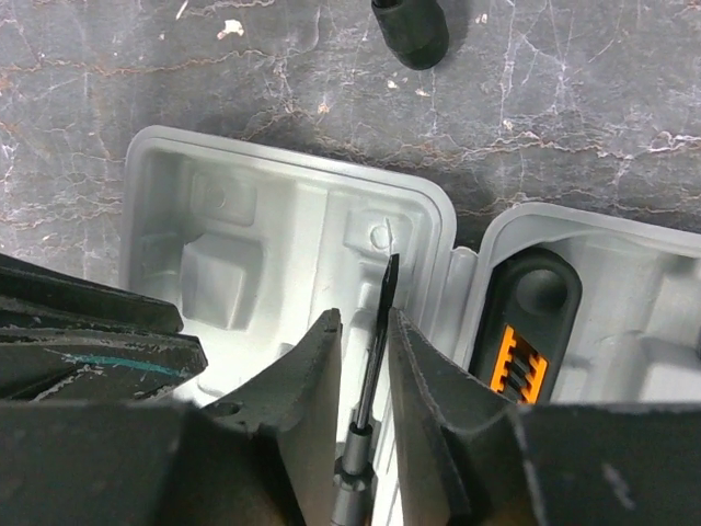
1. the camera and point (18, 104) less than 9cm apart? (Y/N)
N
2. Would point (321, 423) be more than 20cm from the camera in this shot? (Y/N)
N
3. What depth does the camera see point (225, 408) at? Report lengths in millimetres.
73
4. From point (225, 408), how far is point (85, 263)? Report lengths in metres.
0.182
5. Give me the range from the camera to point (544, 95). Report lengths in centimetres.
14.5
